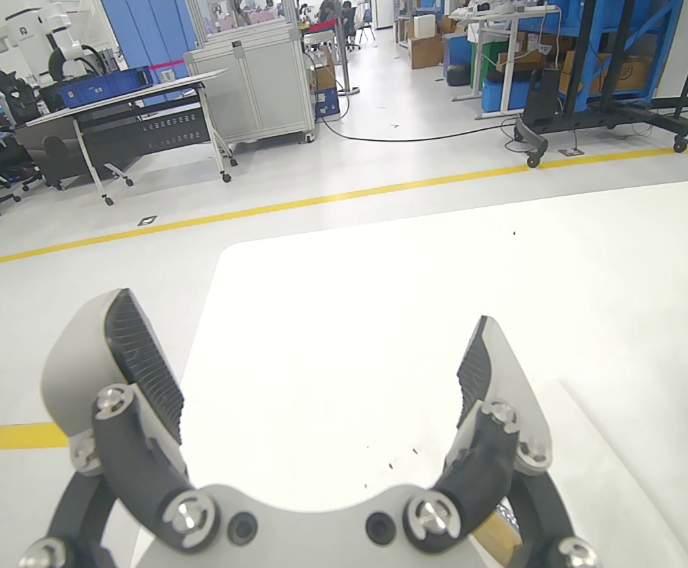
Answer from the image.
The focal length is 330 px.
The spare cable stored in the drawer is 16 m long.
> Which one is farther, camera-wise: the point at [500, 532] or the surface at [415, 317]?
the surface at [415, 317]
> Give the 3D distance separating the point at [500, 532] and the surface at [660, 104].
3.31m
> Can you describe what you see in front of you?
My open two-fingered gripper is above a white table with a few tiny dark specks on it. Beyond the table is a pale floor with yellow lines, and further back there are a folding-style table on wheels, a grey cabinet, cardboard boxes and a blue frame. It looks like a workshop or lab.
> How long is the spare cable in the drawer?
The spare cable in the drawer is 16 m long.
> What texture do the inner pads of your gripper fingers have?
Ridged, with parallel grooves
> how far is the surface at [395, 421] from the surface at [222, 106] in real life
2.90m
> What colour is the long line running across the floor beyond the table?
Yellow
